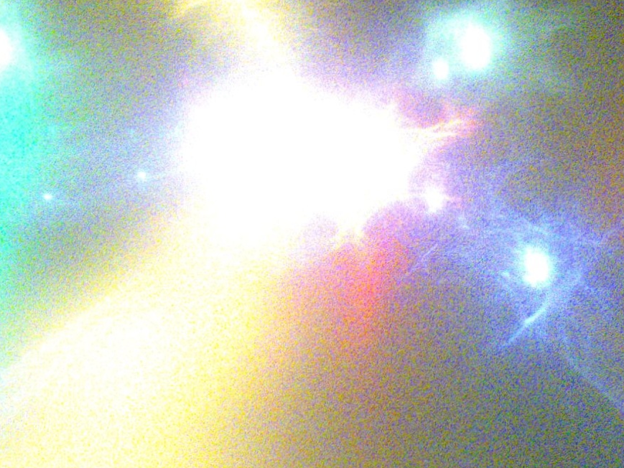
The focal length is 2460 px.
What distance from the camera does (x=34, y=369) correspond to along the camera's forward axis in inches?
609

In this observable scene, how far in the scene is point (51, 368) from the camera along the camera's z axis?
15346mm

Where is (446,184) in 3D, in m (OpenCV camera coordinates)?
(1.99, -0.73, 36.44)

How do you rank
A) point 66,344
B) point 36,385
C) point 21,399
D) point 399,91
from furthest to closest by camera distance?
point 399,91 > point 66,344 > point 36,385 > point 21,399

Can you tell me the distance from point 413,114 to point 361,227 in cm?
184

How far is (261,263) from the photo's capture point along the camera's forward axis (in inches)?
1435

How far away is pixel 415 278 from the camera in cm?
3648

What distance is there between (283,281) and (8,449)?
25.3 m

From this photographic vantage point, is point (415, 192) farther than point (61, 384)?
Yes

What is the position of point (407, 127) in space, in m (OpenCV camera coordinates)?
(1.41, -1.57, 36.40)

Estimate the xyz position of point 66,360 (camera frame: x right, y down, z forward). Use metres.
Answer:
(-1.57, 0.81, 15.85)

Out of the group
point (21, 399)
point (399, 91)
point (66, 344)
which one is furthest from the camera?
point (399, 91)

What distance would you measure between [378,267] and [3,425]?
2397 cm

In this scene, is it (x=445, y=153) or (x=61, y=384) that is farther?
(x=445, y=153)

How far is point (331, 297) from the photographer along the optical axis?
36.5m

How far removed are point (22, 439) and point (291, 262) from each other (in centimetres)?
2451

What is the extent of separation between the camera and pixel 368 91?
36288mm

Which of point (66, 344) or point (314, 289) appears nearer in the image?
point (66, 344)

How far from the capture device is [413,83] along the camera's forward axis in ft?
119

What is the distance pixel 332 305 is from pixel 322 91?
3.15 m

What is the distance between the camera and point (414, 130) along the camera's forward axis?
3654 cm

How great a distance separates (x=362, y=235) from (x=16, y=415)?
23.8 metres

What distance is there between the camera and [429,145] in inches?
1437
